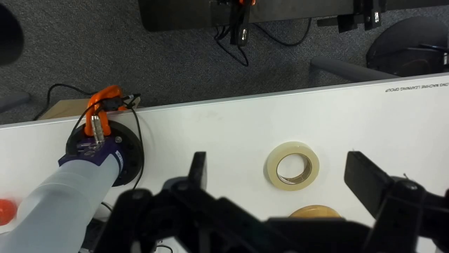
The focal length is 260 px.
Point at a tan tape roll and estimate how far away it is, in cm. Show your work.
Position in the image: (293, 148)
Opposite edges: (273, 185), (310, 148)
Apparent size = √((310 - 273)² + (185 - 148)²) = 52 px
Physical size ≈ 12.1 cm
Depth = focal length · physical size / apparent size = 260 · 12.1 / 52 = 60.5 cm
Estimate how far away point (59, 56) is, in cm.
129.2
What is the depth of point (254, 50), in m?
1.331
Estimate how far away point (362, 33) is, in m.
1.337
